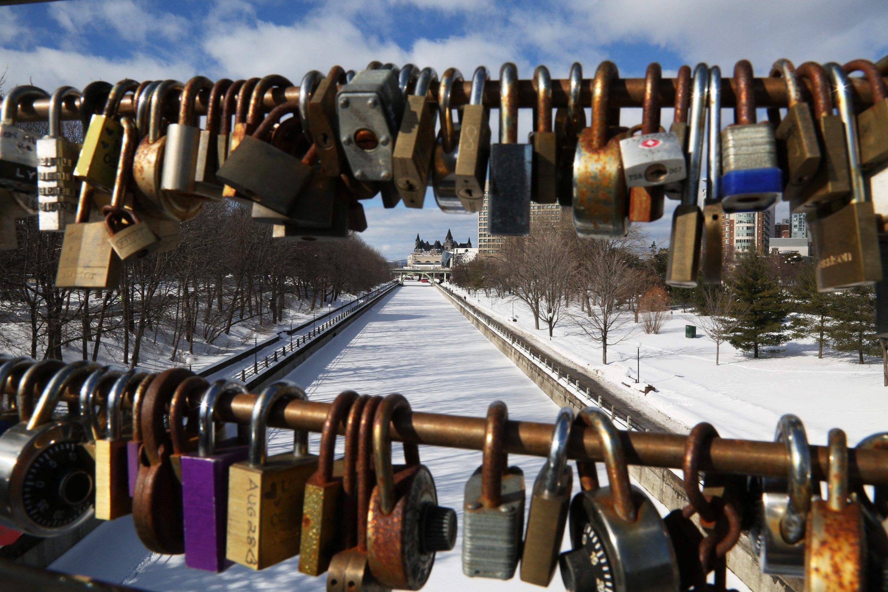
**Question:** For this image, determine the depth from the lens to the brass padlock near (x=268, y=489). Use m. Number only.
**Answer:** 0.244

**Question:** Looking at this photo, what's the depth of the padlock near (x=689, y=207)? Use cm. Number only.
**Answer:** 23.9

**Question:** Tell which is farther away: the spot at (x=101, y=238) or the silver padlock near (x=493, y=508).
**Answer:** spot at (x=101, y=238)

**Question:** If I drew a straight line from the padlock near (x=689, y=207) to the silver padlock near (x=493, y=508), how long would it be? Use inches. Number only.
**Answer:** 5.6

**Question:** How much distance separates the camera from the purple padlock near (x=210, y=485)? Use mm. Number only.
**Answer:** 250

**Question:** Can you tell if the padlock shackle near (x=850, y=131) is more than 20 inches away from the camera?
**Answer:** no

